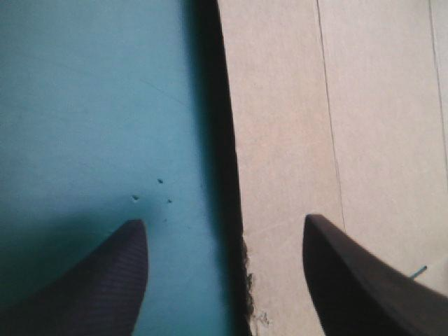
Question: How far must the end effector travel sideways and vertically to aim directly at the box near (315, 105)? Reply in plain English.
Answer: Go 6.1 cm to the right and 1.9 cm up.

